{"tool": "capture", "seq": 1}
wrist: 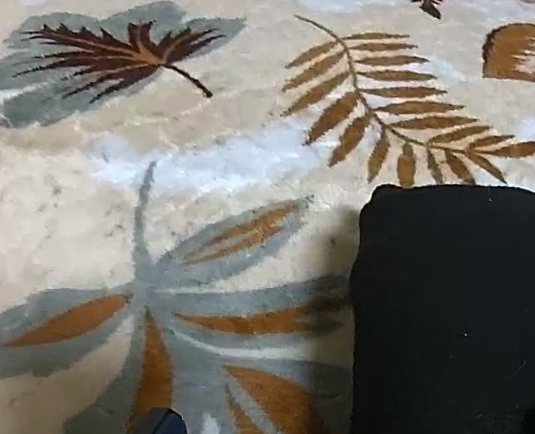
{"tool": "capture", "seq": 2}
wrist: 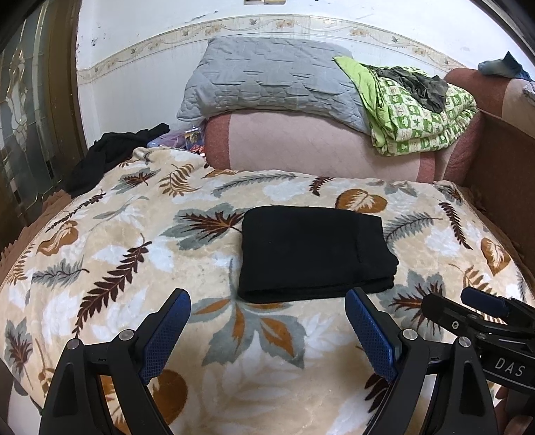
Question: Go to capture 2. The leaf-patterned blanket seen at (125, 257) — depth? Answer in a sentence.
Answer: It's 0.297 m away.

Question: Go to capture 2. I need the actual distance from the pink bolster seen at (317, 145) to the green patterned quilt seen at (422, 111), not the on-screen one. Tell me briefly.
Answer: roughly 0.354 m

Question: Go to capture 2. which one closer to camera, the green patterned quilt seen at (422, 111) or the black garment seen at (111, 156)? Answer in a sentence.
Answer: The closer one is the green patterned quilt.

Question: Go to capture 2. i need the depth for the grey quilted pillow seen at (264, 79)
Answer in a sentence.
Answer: I'd estimate 0.531 m.

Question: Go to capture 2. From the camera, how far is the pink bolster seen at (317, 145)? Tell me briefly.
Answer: 0.600 m, roughly.

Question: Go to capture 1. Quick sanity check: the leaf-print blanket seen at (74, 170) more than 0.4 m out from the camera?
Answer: No

